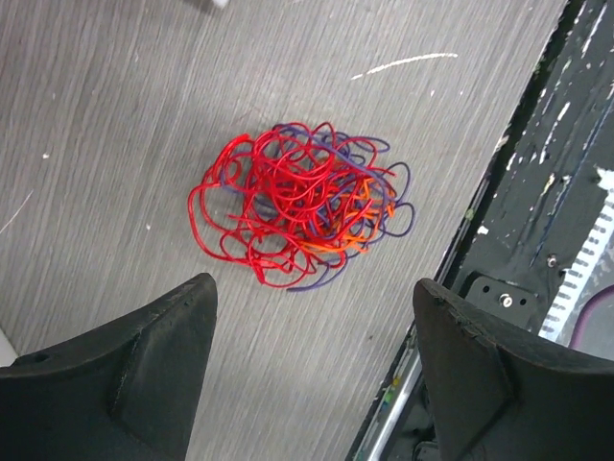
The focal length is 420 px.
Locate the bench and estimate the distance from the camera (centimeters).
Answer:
[87, 115], 25.7 centimeters

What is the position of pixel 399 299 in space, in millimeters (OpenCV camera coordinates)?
(75, 55, 332)

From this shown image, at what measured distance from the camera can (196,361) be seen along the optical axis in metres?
0.125

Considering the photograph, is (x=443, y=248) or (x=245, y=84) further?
(x=443, y=248)

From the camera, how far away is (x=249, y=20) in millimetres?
260

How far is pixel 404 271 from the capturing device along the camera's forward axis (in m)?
0.326

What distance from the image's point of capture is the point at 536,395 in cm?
6.3

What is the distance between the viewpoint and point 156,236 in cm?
28.4

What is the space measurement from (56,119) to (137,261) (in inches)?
3.96

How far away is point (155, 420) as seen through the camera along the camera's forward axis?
0.313 feet

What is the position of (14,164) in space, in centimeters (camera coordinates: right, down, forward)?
(-17.8, -4.0, 25.6)

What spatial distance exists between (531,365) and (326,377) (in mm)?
289

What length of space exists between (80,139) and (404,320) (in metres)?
0.268

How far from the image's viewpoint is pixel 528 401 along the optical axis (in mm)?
66

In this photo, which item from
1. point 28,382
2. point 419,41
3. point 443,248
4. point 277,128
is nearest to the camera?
point 28,382

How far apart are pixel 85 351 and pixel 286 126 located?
20.5 cm

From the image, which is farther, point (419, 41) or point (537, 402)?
point (419, 41)

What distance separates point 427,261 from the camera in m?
0.328
